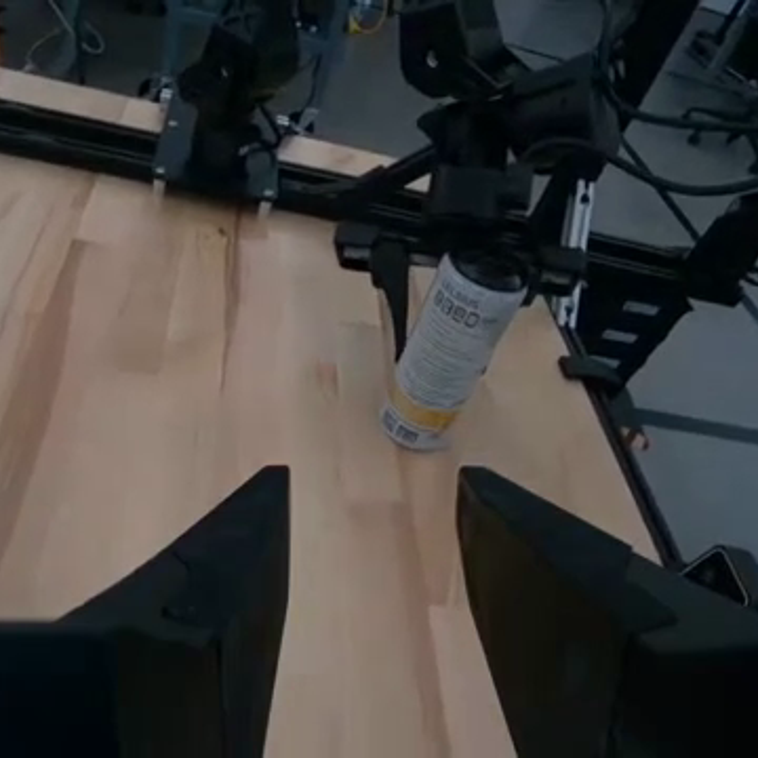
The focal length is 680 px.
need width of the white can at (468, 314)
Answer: roughly 5.6 centimetres
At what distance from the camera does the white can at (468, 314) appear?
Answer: Looks like 45.0 centimetres.
